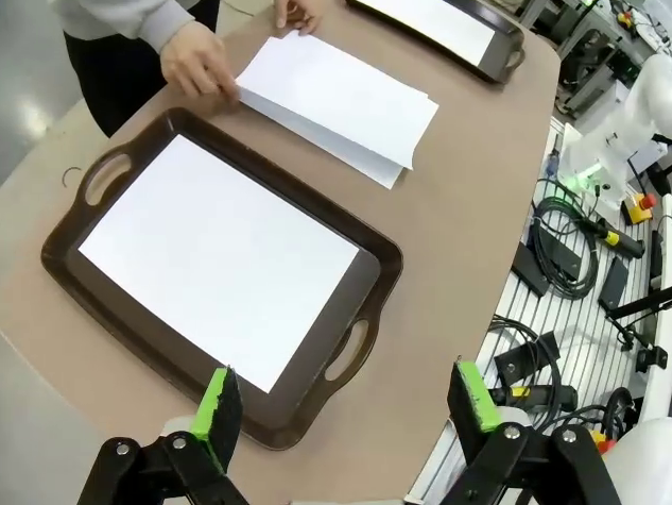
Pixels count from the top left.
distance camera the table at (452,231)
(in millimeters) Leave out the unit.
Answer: 538
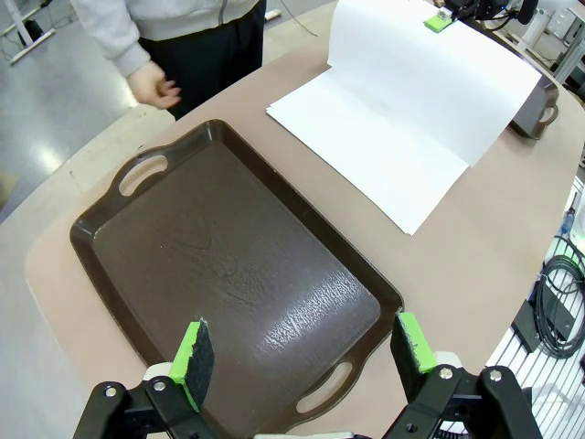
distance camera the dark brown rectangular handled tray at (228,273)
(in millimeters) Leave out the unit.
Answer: 412
